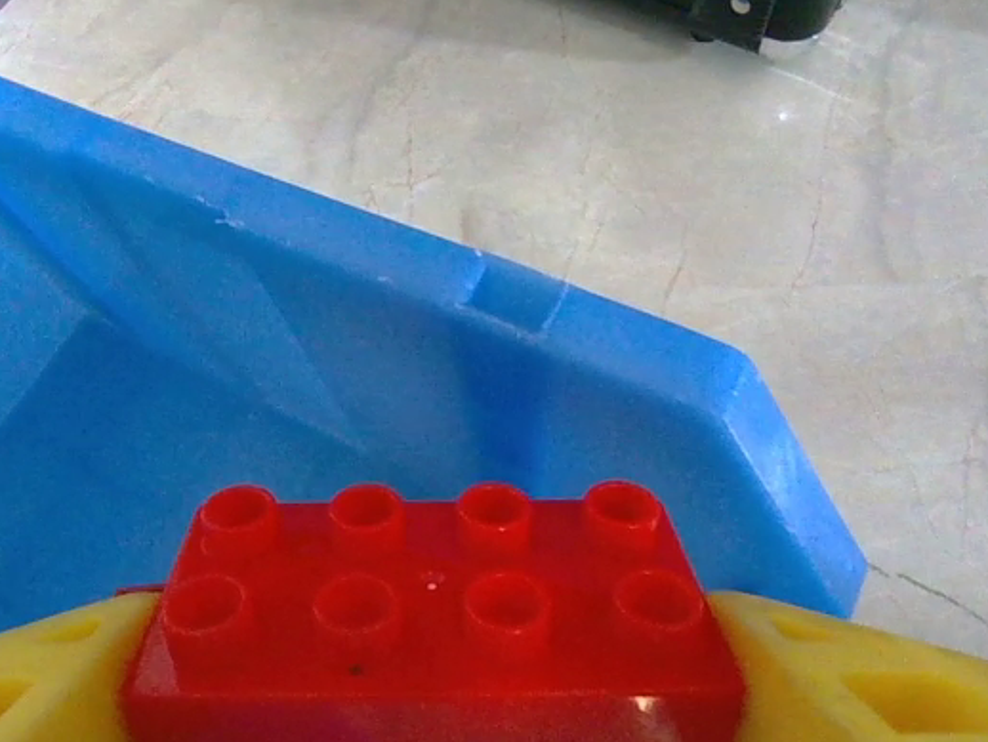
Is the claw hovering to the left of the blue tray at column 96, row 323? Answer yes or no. No
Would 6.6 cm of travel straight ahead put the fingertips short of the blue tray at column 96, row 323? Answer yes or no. Yes
